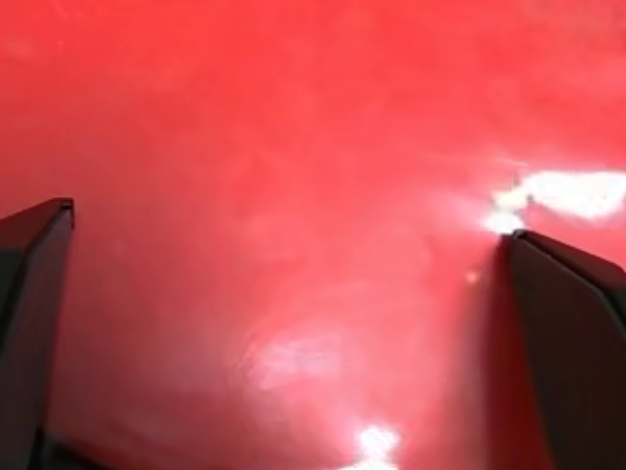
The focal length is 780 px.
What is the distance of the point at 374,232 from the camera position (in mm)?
133

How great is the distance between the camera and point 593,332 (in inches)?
4.11

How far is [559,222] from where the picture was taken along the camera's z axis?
14.4 centimetres

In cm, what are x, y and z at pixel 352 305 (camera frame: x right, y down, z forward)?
(0.6, 1.1, 12.9)

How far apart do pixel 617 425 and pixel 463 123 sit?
6.4 centimetres

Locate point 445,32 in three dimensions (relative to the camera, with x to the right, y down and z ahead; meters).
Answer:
(0.025, -0.039, 0.150)

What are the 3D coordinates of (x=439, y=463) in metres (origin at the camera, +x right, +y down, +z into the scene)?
(0.019, 0.035, 0.123)

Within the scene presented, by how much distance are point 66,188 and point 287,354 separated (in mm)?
46

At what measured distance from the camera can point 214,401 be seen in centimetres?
12.1

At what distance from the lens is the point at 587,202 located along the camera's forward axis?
0.147 metres

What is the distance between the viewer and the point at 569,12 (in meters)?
0.159

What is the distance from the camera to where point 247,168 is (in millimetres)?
133

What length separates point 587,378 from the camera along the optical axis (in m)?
0.106

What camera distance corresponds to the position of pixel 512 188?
0.465ft

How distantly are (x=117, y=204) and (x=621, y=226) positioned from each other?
0.089 m

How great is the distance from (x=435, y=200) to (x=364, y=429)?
1.59 inches
